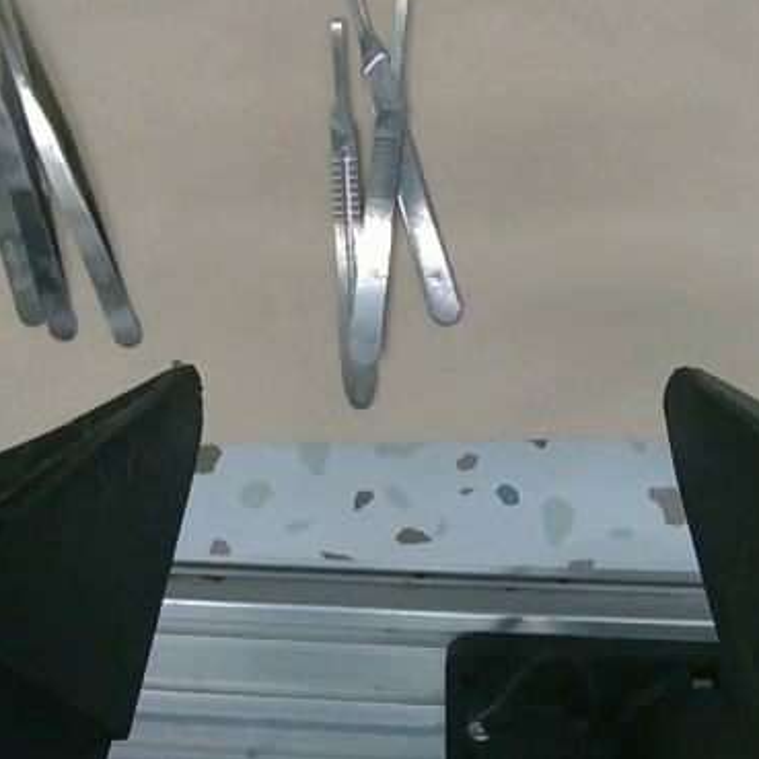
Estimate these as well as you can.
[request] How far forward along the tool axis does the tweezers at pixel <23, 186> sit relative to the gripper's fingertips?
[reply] 12.5 centimeters
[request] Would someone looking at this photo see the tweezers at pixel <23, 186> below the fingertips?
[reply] no
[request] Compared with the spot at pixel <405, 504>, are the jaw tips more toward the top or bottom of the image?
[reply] top
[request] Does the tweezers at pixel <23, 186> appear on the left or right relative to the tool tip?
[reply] left
